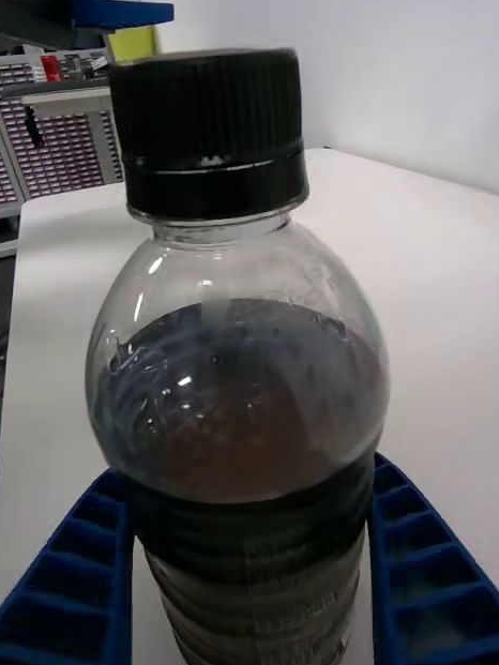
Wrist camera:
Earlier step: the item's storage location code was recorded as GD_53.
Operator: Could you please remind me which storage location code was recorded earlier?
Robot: The recorded storage location code was GD_53.
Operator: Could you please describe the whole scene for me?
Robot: A clear plastic bottle with a black ridged cap and dark liquid inside is seen up close, with blue ribbed gripper fingers on either side of it. Behind it is a white surface next to a pale wall. In the background on the left there is a rack with many small compartments.
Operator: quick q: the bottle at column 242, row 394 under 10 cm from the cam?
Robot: yes
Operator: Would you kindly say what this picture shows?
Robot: It shows a close-up of a clear bottle of dark liquid with a black cap, between two blue gripper fingers, with a white surface behind it.
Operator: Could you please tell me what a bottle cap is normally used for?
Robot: It is used to close a bottle so that the contents don't spill.
